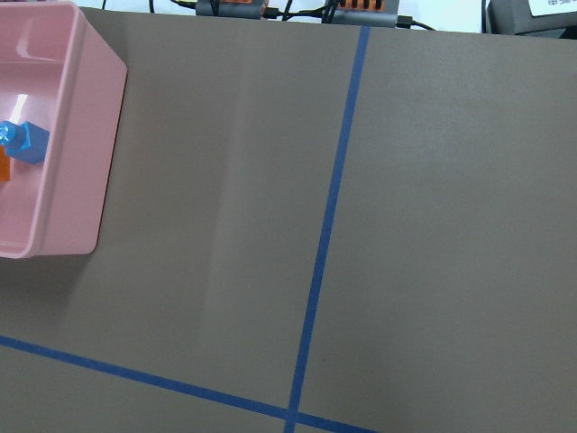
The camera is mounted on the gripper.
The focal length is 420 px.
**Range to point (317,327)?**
It's 0.405 metres away.

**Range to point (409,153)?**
It's 0.415 metres away.

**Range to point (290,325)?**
It's 0.409 metres away.

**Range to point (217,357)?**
It's 0.417 metres away.

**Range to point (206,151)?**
It's 0.453 metres away.

